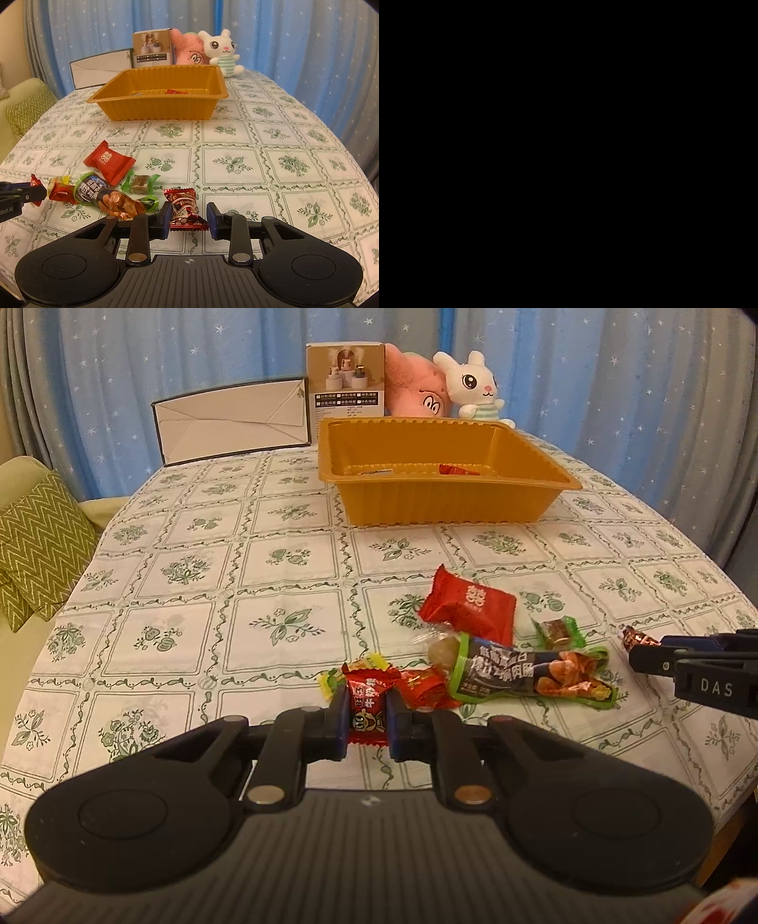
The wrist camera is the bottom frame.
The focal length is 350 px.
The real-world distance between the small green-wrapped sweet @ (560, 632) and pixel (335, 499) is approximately 28.6 cm.
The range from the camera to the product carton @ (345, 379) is 51.7 cm.
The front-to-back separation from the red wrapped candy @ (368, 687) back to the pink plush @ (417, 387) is 41.0 cm.
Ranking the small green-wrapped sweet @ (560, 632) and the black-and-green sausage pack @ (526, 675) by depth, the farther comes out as the small green-wrapped sweet.
